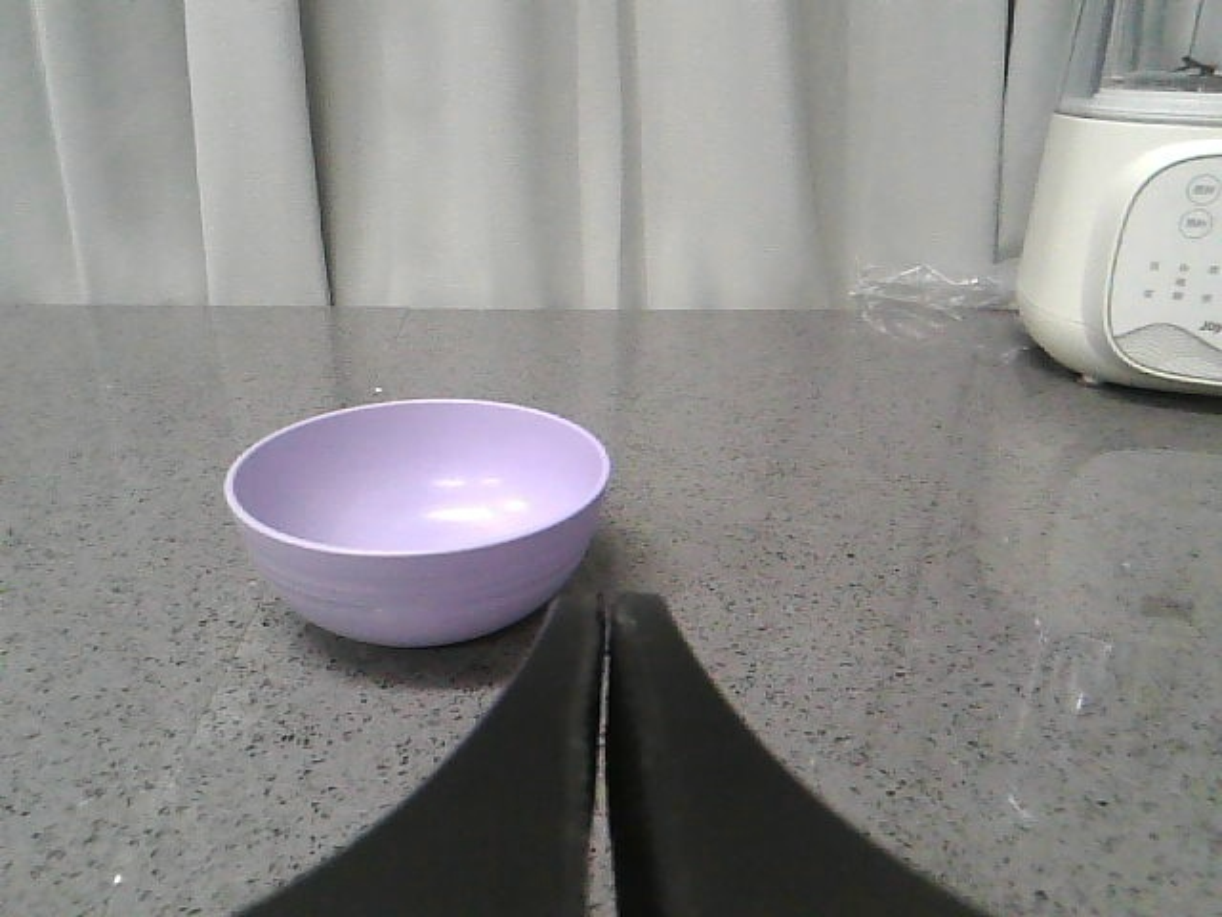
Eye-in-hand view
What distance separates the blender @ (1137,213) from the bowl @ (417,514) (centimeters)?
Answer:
About 44.4 centimeters.
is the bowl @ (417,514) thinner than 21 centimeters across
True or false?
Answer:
True.
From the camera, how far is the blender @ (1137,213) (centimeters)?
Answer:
I'd estimate 55.0 centimeters.
